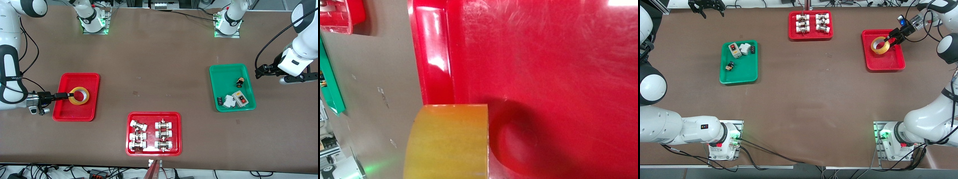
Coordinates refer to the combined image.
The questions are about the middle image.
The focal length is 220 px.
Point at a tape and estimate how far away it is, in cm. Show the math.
Pixel: (447, 174)
Opposite edges: (403, 176), (488, 176)
Span in the image = 488 − 403 = 85 px
Actual span ≈ 4.8 cm
Depth = focal length × actual span ÷ span in the image = 220 × 4.8 ÷ 85 = 12.4 cm
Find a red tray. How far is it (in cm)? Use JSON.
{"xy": [568, 64], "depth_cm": 14.3}
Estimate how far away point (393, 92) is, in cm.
40.6
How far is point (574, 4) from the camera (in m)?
0.128
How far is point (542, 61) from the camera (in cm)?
15.6
